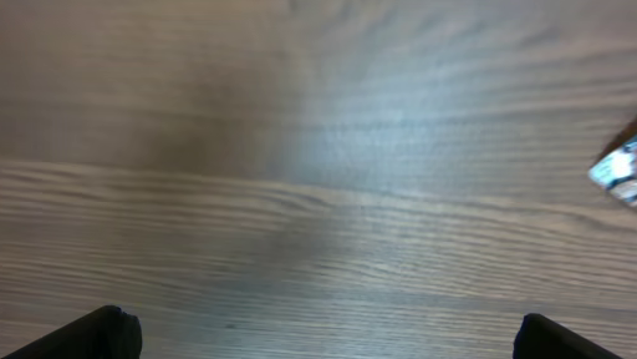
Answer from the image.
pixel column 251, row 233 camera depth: 11 inches
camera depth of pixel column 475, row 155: 11 inches
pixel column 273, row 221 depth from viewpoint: 11 inches
